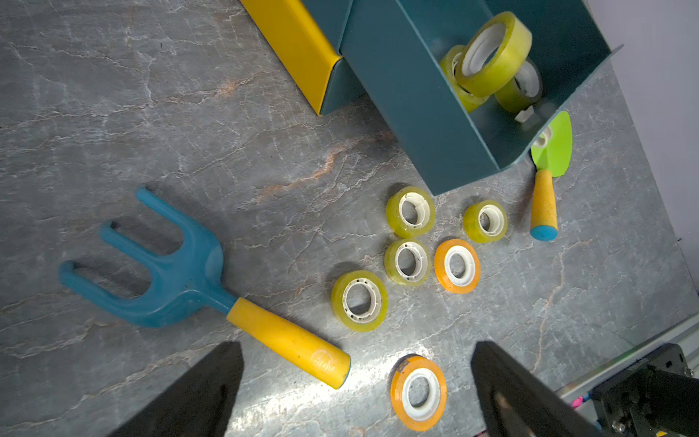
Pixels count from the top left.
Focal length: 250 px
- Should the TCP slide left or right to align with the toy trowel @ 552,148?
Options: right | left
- right
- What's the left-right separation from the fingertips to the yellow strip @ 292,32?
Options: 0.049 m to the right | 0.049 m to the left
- 0.049 m to the left
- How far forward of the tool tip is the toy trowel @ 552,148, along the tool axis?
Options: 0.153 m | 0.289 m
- 0.289 m
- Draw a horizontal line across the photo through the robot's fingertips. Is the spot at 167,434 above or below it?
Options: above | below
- below
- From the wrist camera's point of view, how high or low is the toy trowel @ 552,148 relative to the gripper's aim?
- 0.010 m up
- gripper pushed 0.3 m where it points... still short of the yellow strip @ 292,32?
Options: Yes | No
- No
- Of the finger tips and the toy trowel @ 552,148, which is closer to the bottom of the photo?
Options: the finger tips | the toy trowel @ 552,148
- the finger tips
